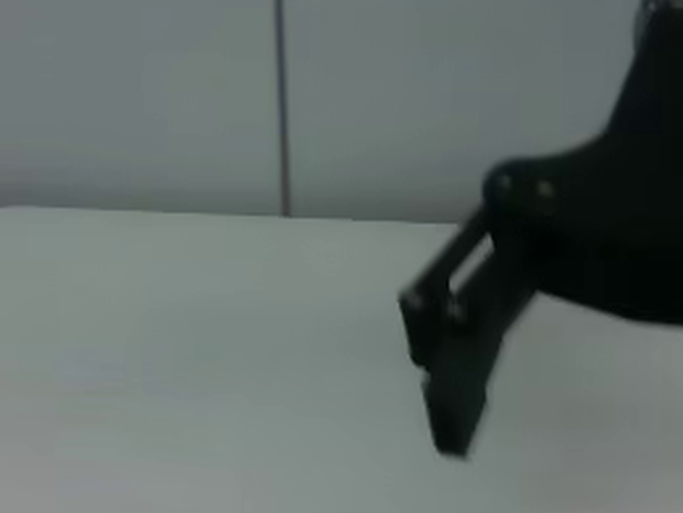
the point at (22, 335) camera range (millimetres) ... 740
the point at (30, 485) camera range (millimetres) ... 610
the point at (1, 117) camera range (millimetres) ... 919
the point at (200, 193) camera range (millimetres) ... 913
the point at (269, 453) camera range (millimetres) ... 632
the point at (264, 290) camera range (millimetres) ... 787
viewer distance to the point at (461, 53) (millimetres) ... 860
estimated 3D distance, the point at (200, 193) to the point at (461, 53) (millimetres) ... 170
